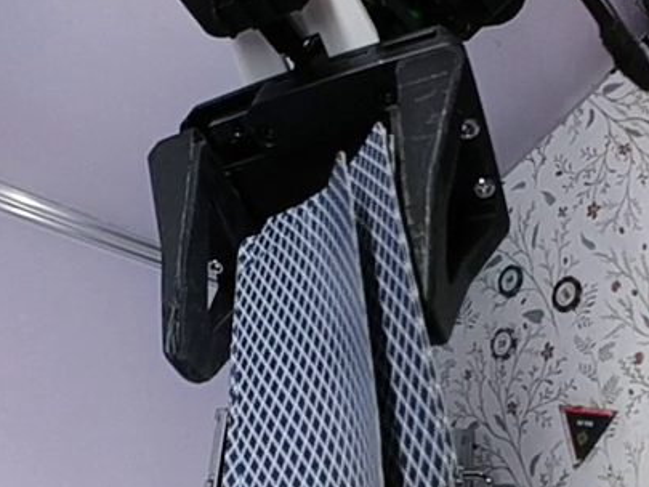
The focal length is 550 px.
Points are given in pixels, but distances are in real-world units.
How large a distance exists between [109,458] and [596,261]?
25.84 inches

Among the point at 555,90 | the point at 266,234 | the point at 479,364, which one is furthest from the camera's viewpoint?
the point at 555,90

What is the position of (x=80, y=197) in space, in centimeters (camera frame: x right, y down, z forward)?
(-39.0, -7.2, 81.5)

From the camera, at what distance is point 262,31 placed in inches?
6.45

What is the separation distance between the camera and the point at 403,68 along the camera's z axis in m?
0.149

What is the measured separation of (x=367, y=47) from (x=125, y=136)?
63.6 centimetres

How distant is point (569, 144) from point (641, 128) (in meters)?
0.105

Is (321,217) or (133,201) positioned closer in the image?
(321,217)

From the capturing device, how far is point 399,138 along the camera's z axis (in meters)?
0.137

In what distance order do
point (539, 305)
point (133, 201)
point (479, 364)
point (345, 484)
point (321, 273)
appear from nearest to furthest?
point (345, 484), point (321, 273), point (539, 305), point (479, 364), point (133, 201)

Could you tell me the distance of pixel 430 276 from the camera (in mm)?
115

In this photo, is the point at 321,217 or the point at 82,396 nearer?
the point at 321,217

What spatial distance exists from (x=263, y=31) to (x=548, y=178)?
1.791 ft

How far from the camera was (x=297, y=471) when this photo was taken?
115 millimetres

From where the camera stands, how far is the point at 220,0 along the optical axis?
14.3 centimetres

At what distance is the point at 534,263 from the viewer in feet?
1.973

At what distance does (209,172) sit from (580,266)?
485 mm

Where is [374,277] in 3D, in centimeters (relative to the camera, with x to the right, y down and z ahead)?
(1.1, 0.8, 12.1)

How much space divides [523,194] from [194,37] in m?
0.451

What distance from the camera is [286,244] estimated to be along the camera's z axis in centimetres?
14.6

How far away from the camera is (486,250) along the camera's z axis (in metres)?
0.155

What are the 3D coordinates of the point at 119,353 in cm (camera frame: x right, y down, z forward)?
(-30.8, 16.2, 76.9)

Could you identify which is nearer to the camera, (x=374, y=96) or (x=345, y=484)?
(x=345, y=484)
